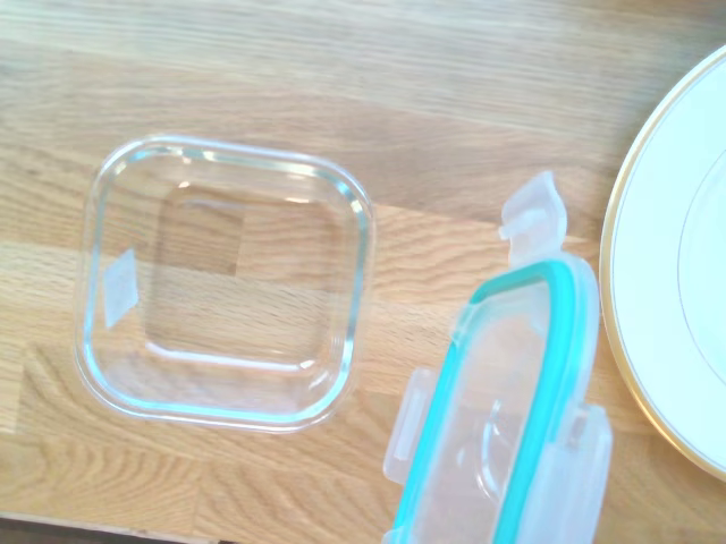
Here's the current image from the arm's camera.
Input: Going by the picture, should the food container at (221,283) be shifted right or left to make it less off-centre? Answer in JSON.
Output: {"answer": "right"}
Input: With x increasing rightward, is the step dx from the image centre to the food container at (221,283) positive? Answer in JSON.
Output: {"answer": "no"}
